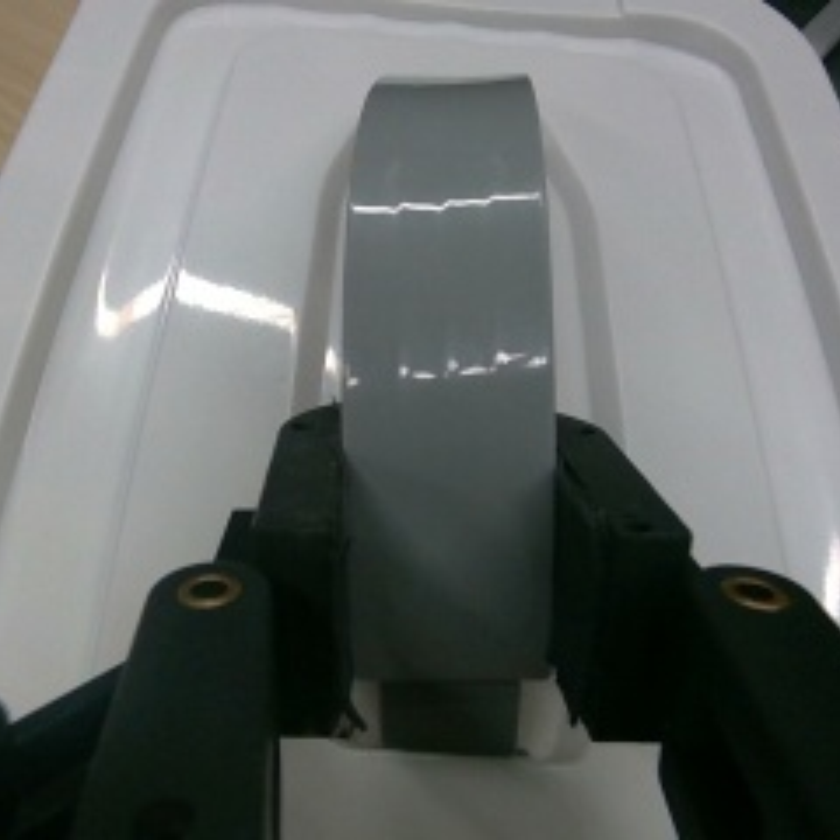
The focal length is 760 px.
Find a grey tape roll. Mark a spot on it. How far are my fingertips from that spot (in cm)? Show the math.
Where the fingertips would meet: at (429, 464), depth ≈ 11.2 cm
Grey tape roll: at (449, 393), depth ≈ 9.5 cm
Forward = object depth − fingertip depth = 9.5 − 11.2 = -1.7 cm
Right of the fingertips ≈ 0.1 cm
Down from the fingertips ≈ -1.0 cm
Straight-line distance = √(forward² + right² + down²) = √((-1.7)² + 0.1² + (-1.0)²) = 2.0 cm
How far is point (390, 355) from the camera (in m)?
0.096
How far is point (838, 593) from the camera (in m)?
0.181
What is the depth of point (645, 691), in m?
0.080
